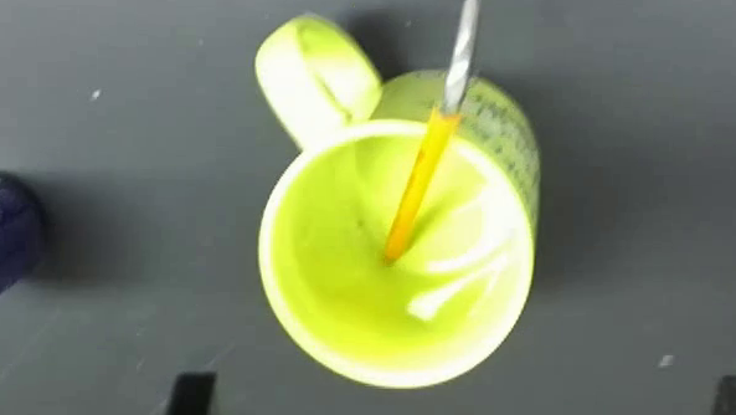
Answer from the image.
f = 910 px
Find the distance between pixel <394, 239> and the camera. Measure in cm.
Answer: Around 35.1 cm
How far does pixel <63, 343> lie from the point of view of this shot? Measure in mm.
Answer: Around 441 mm
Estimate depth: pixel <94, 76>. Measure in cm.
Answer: Around 39.6 cm
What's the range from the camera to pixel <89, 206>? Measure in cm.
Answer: Around 41.6 cm
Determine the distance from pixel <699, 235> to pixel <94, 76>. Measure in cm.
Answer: Around 25.9 cm
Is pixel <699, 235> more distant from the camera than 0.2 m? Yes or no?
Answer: Yes
